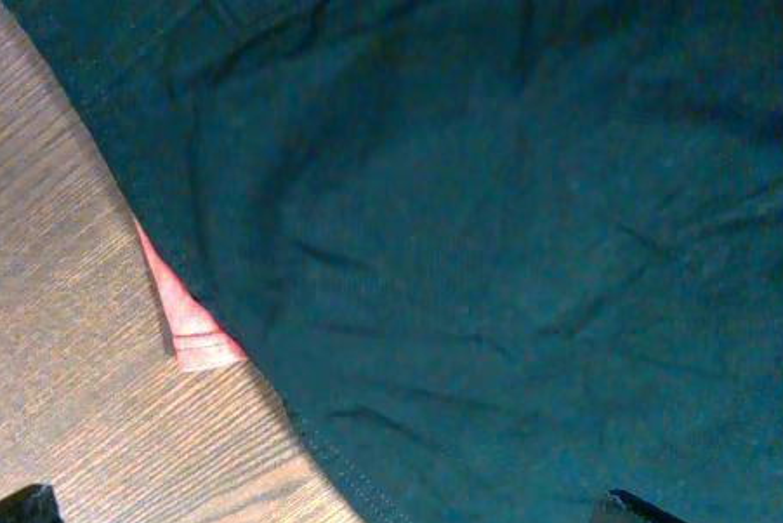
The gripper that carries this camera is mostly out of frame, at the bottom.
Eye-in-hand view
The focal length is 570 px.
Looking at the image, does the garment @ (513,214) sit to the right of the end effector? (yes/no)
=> yes
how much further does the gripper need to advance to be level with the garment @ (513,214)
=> approximately 6.2 in
